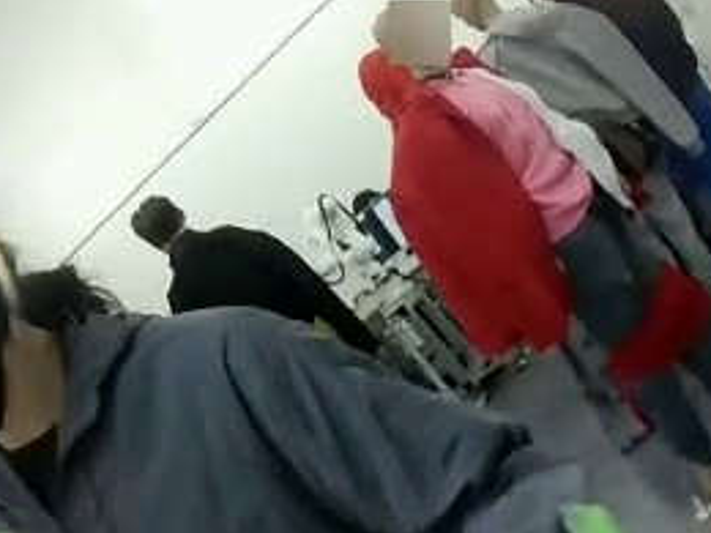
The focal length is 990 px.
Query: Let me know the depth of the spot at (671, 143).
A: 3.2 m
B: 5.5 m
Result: A
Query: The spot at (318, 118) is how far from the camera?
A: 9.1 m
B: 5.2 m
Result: B
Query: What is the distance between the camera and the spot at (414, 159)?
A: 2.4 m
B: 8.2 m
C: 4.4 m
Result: A
